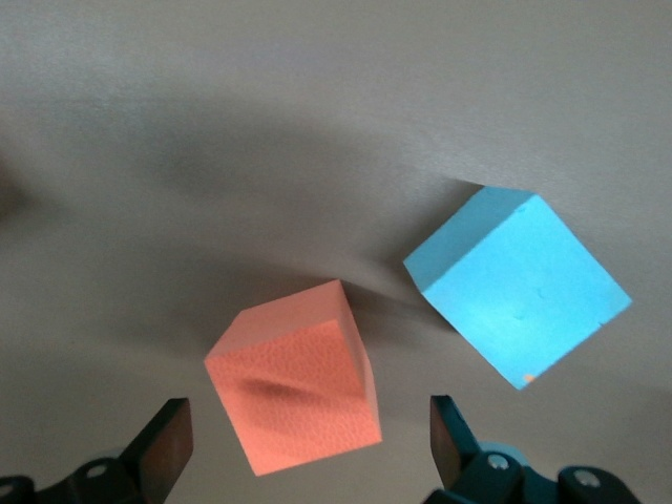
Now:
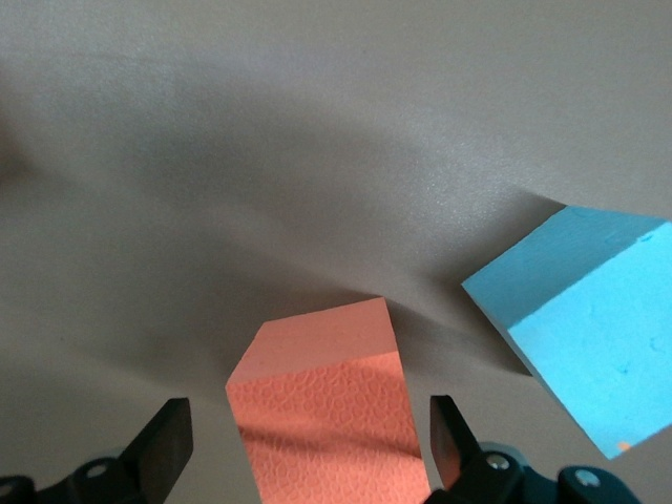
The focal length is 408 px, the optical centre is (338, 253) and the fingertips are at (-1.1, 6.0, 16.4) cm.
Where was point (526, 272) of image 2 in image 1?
[444, 245]
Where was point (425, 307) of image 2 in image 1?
[376, 284]
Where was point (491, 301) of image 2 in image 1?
[419, 272]
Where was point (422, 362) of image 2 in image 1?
[379, 332]
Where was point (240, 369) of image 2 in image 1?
[217, 347]
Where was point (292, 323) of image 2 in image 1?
[263, 309]
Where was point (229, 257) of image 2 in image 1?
[208, 257]
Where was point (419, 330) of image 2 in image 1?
[373, 304]
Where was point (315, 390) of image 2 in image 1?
[275, 356]
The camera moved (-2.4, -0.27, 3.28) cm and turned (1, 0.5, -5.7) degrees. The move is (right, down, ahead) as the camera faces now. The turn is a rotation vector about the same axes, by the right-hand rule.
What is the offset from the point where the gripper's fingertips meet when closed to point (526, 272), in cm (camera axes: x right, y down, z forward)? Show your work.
Match in image 1: (444, 245)
Lens distortion: small
With the camera's turn undone = (444, 245) rotated by (-1, -0.5, 5.7) degrees = (440, 262)
Disparity in x = 440 - 526 = -86 px
Pixels from centre = 440 - 338 = 102 px
Depth = (focal length * move right - pixels from centre * move ahead) / disparity = (408 * (-2.4) - 102 * 3.28) / (-86) = (-979.2 - 334.56) / (-86) = -1313.76 / (-86) = 15.3 cm
Right of the camera = (x - centre x) * depth / focal length = (526 - 338) * 15.3 / 408 = 7.0 cm
Down from the camera = (y - centre y) * depth / focal length = (272 - 253) * 15.3 / 408 = 0.7 cm
From the fingertips = (right, down, depth) - fingertips = (7.0, 0.7, 15.3) - (-1.1, 6.0, 16.4) = (8.1, -5.3, -1.1) cm
Is that point where the fingertips would close? no
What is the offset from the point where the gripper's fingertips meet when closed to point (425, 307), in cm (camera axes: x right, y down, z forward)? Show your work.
Match in image 1: (376, 284)
Lens distortion: small
With the camera's turn undone = (376, 284) rotated by (-1, -0.5, 5.7) degrees = (369, 295)
Disparity in x = 369 - 425 = -56 px
Pixels from centre = 369 - 338 = 31 px
Depth = (focal length * move right - pixels from centre * move ahead) / disparity = (408 * (-2.4) - 31 * 3.28) / (-56) = (-979.2 - 101.68) / (-56) = -1080.88 / (-56) = 19.3 cm
Right of the camera = (x - centre x) * depth / focal length = (425 - 338) * 19.3 / 408 = 4.1 cm
Down from the camera = (y - centre y) * depth / focal length = (307 - 253) * 19.3 / 408 = 2.6 cm
From the fingertips = (right, down, depth) - fingertips = (4.1, 2.6, 19.3) - (-1.1, 6.0, 16.4) = (5.2, -3.4, 2.9) cm
Is that point where the fingertips would close? no
